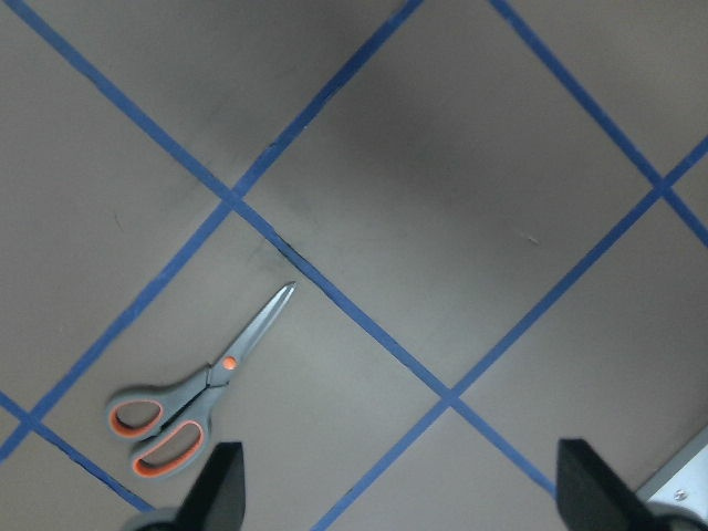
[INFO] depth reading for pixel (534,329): 42.1 centimetres.
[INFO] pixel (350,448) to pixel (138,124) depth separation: 5.7 centimetres.
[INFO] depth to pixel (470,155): 39.1 centimetres.
